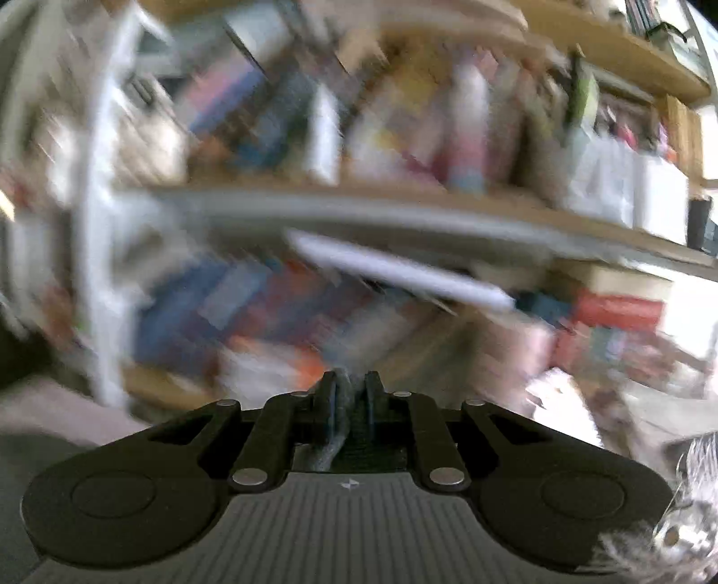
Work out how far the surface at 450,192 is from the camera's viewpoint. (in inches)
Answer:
12 in
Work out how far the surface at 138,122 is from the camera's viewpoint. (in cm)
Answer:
34 cm
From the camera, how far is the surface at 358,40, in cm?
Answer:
33 cm
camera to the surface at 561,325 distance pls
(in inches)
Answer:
15 in
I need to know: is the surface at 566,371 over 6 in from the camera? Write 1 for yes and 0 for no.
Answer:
1
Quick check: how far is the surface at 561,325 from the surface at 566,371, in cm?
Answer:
6 cm
